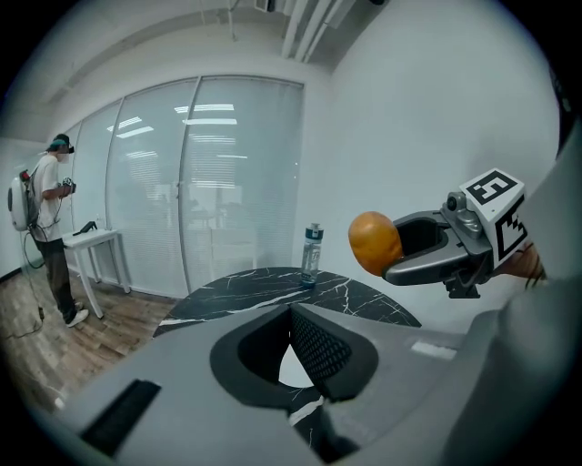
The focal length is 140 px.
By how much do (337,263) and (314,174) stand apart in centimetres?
79.3

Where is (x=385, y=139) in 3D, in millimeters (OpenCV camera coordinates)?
(503, -503, 563)

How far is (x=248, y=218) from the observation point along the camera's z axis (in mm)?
1203

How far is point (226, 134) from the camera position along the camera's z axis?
1.00m

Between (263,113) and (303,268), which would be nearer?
(303,268)

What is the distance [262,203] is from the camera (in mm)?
1200

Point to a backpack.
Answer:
[18, 204]

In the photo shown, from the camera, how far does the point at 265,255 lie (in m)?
1.30

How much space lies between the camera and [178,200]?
3.395ft

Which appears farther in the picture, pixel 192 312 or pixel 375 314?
pixel 375 314

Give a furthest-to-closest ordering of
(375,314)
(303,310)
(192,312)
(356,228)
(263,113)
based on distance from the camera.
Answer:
(263,113), (375,314), (192,312), (356,228), (303,310)

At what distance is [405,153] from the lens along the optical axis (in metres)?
0.47

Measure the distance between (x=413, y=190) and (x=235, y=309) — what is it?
32.05 inches

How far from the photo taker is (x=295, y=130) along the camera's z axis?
3.644 feet

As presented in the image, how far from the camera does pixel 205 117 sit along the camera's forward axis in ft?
3.01

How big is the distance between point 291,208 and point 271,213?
19.0cm

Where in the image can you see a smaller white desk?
(95, 238)

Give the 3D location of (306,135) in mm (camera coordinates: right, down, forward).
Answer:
(144, -928, 1125)

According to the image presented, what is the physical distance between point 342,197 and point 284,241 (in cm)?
67.4
